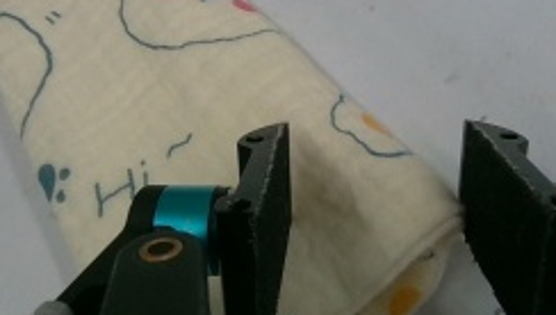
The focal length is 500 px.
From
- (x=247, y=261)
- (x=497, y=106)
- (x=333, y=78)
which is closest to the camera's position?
(x=247, y=261)

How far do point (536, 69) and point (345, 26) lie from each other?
5.4cm

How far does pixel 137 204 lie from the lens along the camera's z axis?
0.079 metres

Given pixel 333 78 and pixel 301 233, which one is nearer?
pixel 301 233

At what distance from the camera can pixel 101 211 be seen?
0.361 ft

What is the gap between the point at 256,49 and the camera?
0.377 ft

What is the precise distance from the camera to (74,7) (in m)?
0.157

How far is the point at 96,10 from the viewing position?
0.497 ft

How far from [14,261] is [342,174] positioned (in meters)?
0.108

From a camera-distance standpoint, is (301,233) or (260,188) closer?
(260,188)

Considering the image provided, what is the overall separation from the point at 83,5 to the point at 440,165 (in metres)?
0.116

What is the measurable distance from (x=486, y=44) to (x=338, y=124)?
0.181ft

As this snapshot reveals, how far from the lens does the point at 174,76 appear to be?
0.120 meters

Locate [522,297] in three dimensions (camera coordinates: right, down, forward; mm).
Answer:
(35, 20, 68)

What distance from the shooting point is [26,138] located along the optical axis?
0.135 metres

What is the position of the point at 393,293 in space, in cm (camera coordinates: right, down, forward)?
(2.1, 2.4, 8.7)

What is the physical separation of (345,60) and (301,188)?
55 mm

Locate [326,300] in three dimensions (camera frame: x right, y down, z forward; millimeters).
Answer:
(9, 25, 87)

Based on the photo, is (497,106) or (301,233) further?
(497,106)

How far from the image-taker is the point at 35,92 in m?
0.143

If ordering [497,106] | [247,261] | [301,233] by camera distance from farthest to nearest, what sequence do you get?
[497,106] > [301,233] > [247,261]

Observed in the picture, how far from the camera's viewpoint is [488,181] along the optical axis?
3.12 inches

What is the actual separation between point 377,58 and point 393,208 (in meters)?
0.062
